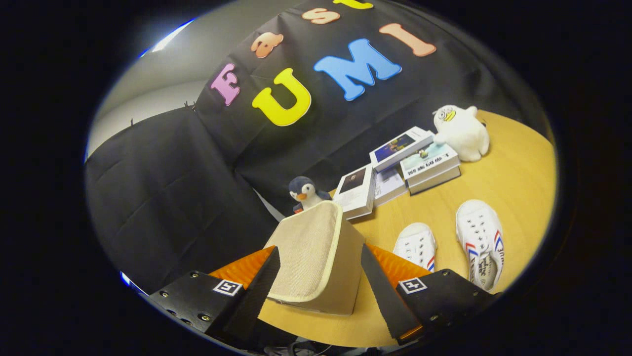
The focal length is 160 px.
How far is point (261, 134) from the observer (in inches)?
36.38

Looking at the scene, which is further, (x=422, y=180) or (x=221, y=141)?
(x=221, y=141)

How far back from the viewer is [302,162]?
38.01 inches

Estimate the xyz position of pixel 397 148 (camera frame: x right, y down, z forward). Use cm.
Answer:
(27.1, -14.5, 51.7)

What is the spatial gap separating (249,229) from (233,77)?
1.184 meters

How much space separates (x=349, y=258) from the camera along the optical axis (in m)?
0.302

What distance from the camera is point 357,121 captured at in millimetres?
738

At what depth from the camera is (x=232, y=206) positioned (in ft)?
3.145

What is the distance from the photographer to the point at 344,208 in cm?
48.8

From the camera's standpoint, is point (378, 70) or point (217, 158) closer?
point (378, 70)

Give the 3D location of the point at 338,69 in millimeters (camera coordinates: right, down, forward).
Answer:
(88, -632, 590)

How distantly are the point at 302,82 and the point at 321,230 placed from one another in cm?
80.8

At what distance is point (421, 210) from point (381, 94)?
618 mm

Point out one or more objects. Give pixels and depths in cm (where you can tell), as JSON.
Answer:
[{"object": "penguin", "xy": [306, 193], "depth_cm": 59.9}, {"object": "box", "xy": [320, 257]}, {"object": "white plush", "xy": [461, 131]}, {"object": "table", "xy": [513, 173]}]

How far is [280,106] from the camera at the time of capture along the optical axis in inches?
31.07

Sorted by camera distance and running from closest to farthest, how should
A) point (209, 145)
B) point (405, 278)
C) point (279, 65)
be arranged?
1. point (405, 278)
2. point (279, 65)
3. point (209, 145)

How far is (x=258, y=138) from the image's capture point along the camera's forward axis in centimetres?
94.4

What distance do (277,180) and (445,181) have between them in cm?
98.4
